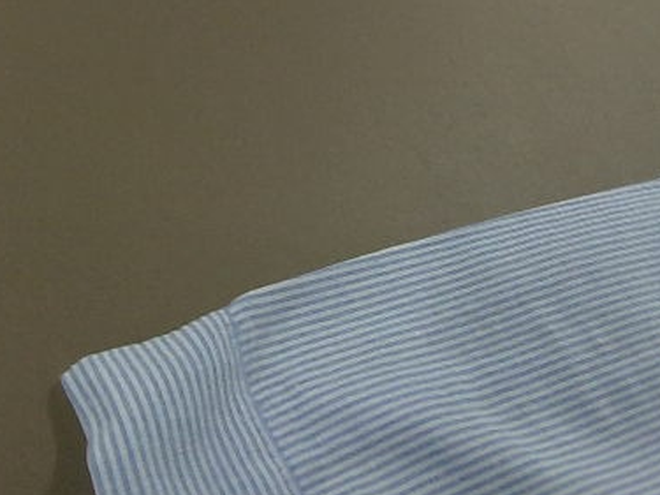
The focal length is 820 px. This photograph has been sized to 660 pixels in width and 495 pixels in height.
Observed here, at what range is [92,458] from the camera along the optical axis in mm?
178

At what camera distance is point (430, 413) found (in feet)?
0.696

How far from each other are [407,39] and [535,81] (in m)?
0.050

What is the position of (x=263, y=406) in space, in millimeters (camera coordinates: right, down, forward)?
(-16, 38, 198)

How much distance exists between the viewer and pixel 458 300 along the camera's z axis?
0.236 meters

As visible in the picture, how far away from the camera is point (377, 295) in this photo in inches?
8.98

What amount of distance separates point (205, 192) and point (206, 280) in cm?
2.8

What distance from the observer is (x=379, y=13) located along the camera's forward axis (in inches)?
11.71

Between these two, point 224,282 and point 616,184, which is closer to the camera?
point 224,282

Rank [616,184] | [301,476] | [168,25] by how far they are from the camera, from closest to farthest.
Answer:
[301,476]
[168,25]
[616,184]

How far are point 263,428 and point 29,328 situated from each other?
61 mm

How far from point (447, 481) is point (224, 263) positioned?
78mm

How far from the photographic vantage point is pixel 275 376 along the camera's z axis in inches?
8.00

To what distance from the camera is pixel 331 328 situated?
8.53 inches

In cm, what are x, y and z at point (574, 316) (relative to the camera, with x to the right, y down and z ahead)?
(7.1, 2.0, 24.7)

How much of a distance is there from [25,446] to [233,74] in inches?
5.21

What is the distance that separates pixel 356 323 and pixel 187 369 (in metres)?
0.049

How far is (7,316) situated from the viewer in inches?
7.59

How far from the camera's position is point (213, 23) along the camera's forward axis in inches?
10.55

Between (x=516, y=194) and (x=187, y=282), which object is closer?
(x=187, y=282)

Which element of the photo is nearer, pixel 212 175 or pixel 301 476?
pixel 301 476

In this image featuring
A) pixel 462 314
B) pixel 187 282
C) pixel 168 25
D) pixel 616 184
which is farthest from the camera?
pixel 616 184

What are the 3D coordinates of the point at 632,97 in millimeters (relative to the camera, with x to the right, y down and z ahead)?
(113, -57, 316)
